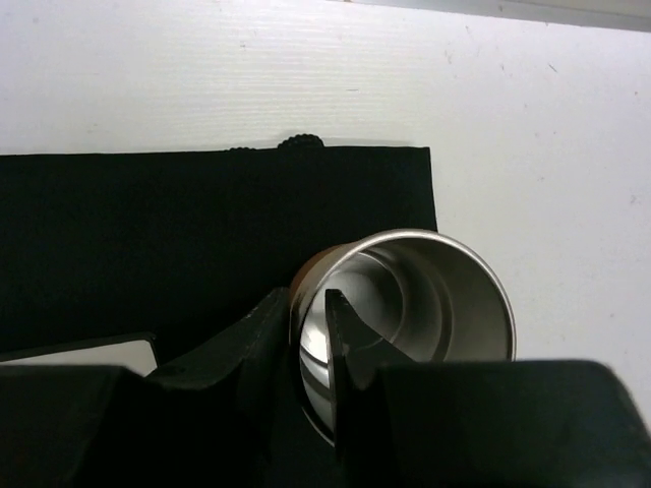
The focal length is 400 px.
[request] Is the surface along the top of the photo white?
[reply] Yes, the surface along the top is white.
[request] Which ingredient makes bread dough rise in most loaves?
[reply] Yeast
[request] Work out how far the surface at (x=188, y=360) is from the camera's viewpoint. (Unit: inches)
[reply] The camera sees the surface at (x=188, y=360) at a depth of 3.1in.
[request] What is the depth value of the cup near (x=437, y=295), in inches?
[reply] Measured from the camera, the cup near (x=437, y=295) is 6.8in away.
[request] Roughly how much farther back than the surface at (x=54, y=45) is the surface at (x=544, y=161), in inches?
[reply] How much farther the surface at (x=544, y=161) is than the surface at (x=54, y=45) from the camera: 3.2in.
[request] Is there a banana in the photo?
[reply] No, there isn't.
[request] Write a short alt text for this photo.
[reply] A robot's gripper closes around the rim of an empty metal cup near the corner of a black mat.
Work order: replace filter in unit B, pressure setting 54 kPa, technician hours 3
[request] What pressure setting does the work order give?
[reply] 54 kPa
